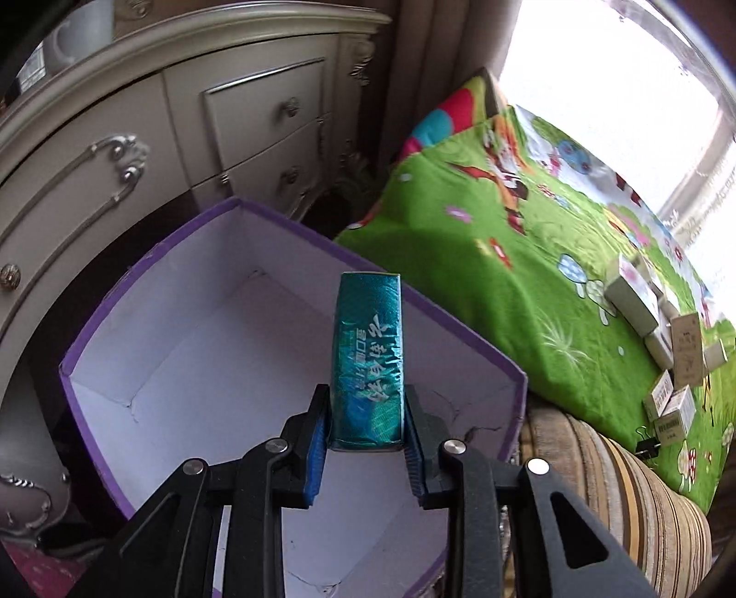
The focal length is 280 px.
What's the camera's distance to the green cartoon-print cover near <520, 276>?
222 mm.
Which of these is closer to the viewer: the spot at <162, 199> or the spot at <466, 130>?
The spot at <162, 199>.
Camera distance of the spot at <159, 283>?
213 mm.
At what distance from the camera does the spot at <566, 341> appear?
201 mm.
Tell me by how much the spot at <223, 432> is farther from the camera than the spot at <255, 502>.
177 mm.
